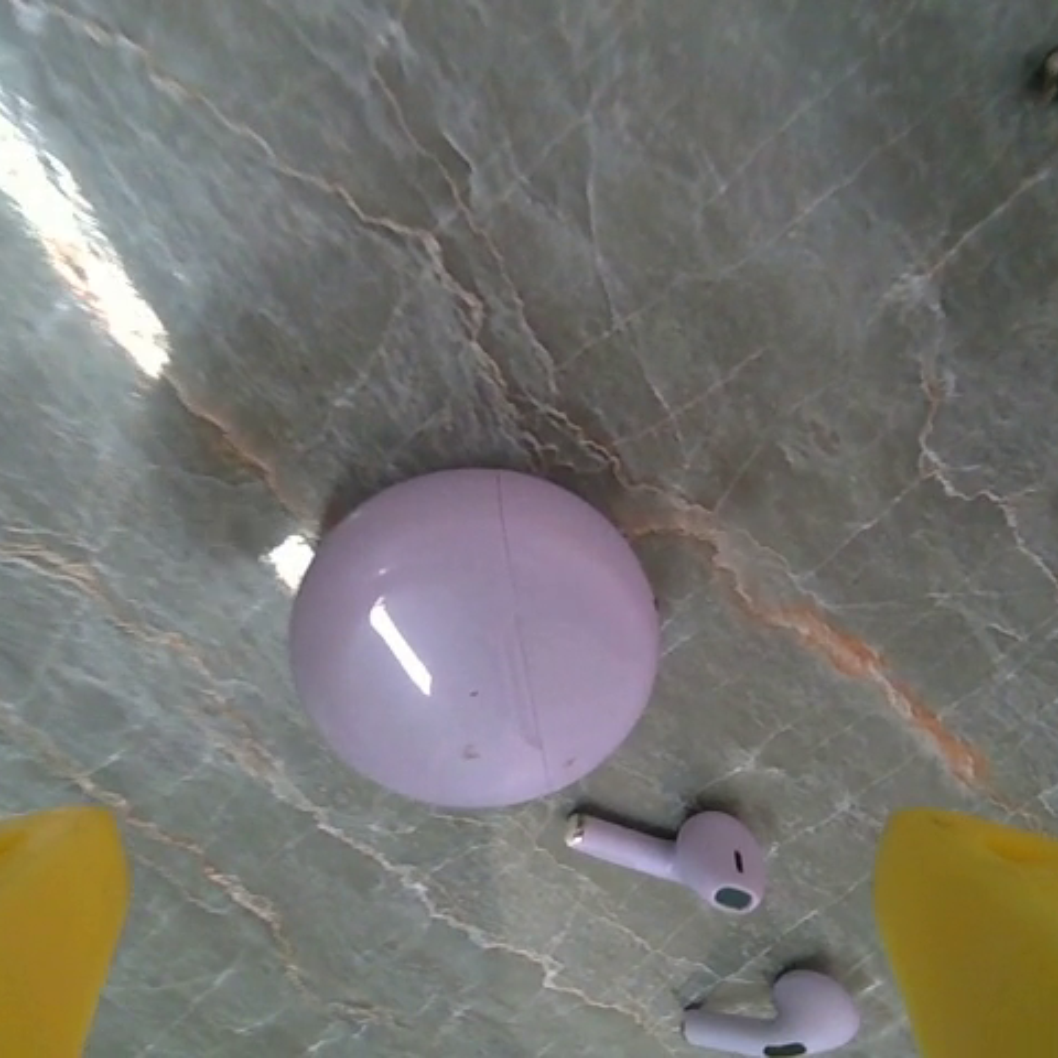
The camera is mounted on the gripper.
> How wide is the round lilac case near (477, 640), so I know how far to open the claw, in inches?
Around 2 in, I'd say.
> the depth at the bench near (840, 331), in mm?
I'd estimate 111 mm.
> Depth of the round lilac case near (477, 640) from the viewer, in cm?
Somewhere near 11 cm.
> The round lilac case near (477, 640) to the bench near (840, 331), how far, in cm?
That's roughly 6 cm.
